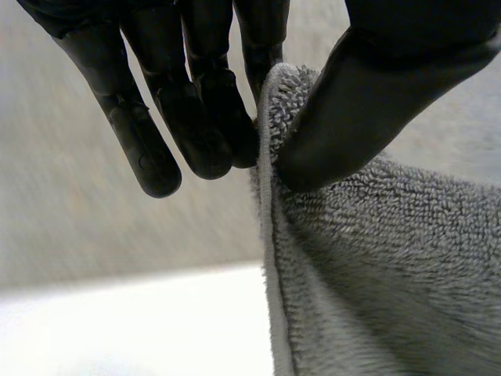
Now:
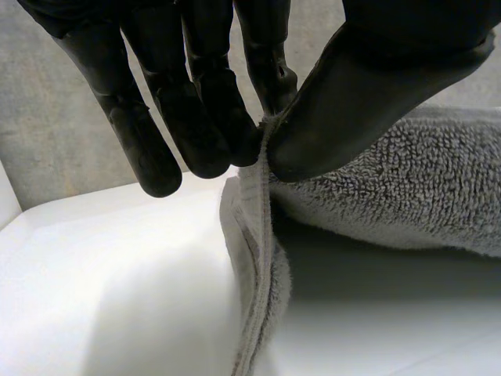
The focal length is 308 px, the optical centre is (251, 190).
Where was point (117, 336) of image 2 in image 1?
out of view
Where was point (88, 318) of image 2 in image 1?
out of view
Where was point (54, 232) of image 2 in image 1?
out of view
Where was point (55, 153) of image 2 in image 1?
out of view
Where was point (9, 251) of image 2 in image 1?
out of view
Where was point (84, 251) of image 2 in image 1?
out of view
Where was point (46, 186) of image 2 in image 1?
out of view
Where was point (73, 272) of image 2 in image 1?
out of view
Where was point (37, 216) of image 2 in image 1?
out of view
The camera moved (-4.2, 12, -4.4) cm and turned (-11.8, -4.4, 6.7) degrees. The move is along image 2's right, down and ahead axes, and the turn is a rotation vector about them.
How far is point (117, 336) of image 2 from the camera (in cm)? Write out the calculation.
Same point in image 1: out of view, so can't triangulate
Depth by eye ≈ 22.1 cm
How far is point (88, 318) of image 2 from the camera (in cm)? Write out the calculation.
Same point in image 1: out of view, so can't triangulate
Depth by eye ≈ 24.3 cm
